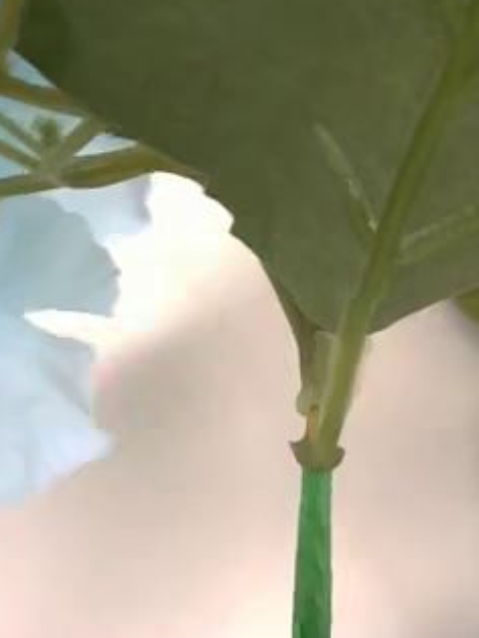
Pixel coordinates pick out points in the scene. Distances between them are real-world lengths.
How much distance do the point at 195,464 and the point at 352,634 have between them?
0.223 feet

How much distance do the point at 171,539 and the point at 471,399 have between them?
0.364 ft

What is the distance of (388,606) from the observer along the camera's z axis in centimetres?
23.8

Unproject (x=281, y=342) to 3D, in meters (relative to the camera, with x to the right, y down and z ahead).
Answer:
(0.014, 0.007, 0.255)

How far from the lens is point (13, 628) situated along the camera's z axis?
21.2 centimetres

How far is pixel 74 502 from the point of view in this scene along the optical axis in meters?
0.225

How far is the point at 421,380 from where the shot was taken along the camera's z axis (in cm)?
26.4

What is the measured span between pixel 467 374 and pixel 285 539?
8.6 cm

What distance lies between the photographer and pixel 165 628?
0.221 m

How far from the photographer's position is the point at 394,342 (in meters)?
0.266

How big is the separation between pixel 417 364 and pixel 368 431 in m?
0.030

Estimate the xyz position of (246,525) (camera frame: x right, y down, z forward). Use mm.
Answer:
(2, 60, 235)

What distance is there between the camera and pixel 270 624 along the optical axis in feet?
0.749

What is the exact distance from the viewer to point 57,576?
0.717ft

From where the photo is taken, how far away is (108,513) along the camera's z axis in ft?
0.743

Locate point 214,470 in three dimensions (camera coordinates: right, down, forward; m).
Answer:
(-0.007, 0.044, 0.238)
